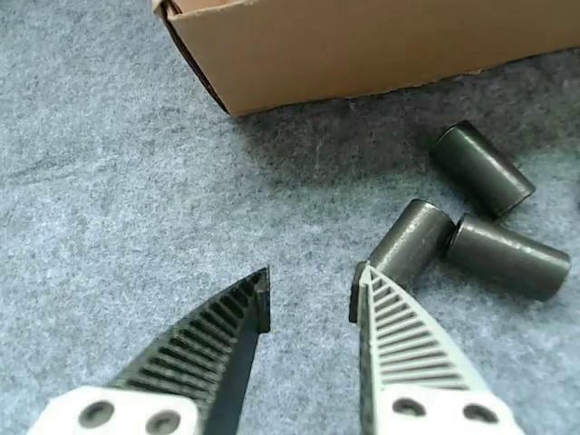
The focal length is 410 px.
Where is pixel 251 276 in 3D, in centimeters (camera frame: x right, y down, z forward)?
(-0.9, 1.9, 12.0)

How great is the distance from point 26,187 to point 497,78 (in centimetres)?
18.8

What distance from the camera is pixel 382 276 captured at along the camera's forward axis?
0.376 ft

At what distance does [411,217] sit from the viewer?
0.430ft

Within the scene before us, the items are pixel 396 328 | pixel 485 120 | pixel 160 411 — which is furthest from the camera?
pixel 485 120

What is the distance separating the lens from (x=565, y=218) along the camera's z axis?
0.136 metres

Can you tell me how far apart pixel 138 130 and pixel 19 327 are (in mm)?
88

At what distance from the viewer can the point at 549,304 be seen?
0.131 metres

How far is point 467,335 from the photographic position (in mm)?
132

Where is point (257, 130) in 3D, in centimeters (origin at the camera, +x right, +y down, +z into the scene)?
(-1.0, -3.2, 16.0)

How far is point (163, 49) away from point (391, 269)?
132mm

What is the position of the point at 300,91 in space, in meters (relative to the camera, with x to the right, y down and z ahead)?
(0.006, -0.043, 0.147)

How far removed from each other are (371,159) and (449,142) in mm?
27

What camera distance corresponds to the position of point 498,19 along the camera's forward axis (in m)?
0.123

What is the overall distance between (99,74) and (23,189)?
0.058 metres

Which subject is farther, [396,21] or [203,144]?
[203,144]

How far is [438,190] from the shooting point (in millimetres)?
144

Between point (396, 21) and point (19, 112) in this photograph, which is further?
point (19, 112)

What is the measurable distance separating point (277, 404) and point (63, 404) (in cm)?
7.9

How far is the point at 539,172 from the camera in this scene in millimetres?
140

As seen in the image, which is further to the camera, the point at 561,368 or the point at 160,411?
the point at 561,368

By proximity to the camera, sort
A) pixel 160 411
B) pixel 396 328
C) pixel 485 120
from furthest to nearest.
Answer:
1. pixel 485 120
2. pixel 396 328
3. pixel 160 411

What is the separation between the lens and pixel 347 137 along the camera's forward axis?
0.504ft
